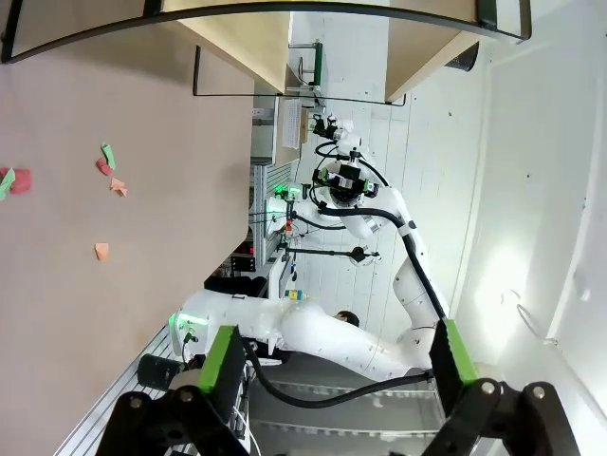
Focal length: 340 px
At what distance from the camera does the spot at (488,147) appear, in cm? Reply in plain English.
Measured from the camera, the spot at (488,147) is 317.0 centimeters away.
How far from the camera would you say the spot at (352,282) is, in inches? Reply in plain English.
The z-distance from the camera to the spot at (352,282) is 160.0 inches.
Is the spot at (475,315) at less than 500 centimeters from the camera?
Yes.
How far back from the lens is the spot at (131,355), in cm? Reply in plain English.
The depth of the spot at (131,355) is 41.9 centimeters.
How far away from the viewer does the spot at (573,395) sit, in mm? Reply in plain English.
In this image, the depth of the spot at (573,395) is roughly 1439 millimeters.
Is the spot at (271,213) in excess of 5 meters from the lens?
No.
